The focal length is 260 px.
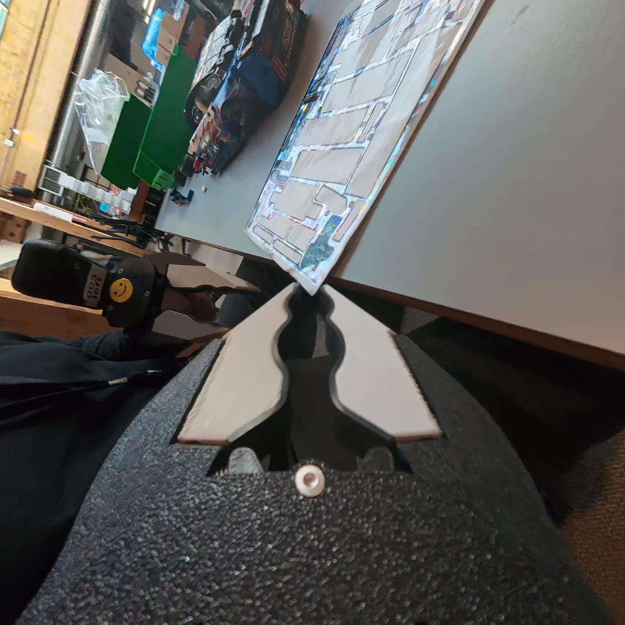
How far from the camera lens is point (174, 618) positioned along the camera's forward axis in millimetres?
36

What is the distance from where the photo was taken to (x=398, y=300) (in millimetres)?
122

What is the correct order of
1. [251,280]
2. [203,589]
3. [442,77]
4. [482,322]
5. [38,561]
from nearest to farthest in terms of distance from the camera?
[203,589], [482,322], [442,77], [38,561], [251,280]

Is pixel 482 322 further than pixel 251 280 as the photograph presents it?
No

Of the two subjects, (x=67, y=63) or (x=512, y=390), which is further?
(x=67, y=63)

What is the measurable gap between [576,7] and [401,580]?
16.6 centimetres

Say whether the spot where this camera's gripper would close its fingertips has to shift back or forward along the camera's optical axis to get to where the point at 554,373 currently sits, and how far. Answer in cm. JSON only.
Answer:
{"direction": "forward", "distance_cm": 2.2}

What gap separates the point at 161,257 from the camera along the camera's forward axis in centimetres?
26.9

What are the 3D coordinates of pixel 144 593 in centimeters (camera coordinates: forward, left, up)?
(3.8, 2.5, -4.1)

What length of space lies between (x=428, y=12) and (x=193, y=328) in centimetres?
27.9

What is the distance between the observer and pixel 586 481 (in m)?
0.495

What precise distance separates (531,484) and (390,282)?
7.9 cm

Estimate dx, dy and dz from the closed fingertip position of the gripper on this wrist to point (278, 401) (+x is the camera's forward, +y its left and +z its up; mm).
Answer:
(-81, 9, -38)

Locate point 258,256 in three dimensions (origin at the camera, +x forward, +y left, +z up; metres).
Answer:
(0.224, 0.046, 0.048)

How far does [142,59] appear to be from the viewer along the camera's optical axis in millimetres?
4923

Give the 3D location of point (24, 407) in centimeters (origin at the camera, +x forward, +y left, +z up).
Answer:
(23.2, 25.5, -8.4)

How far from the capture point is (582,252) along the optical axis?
71 millimetres

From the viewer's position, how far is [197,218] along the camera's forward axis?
17.62 inches

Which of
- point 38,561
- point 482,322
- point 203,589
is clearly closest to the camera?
point 203,589

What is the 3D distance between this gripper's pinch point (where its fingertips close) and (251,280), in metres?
0.353

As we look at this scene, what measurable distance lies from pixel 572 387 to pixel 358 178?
193 mm

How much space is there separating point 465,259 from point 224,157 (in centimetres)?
38.0

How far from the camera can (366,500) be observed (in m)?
0.049

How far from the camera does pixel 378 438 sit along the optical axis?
0.212 ft

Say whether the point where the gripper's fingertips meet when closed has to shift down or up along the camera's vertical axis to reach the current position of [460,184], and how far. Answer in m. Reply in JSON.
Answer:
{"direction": "up", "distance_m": 0.036}

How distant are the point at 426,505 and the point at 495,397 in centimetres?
17.8

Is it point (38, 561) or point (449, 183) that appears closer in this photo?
point (449, 183)
